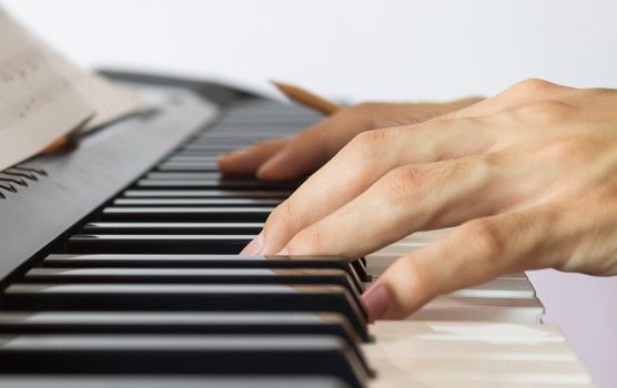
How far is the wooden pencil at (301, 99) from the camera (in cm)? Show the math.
Edge pixels: (270, 80), (338, 111)
Real size across the line of sight: about 3.3 cm
Size in pixels = sqrt((338 - 270)^2 + (111 - 80)^2) = 75 px
Focal length: about 1370 px
Distance from the camera = focal length * real size / size in pixels = 1370 * 3.3 / 75 = 60.3 cm
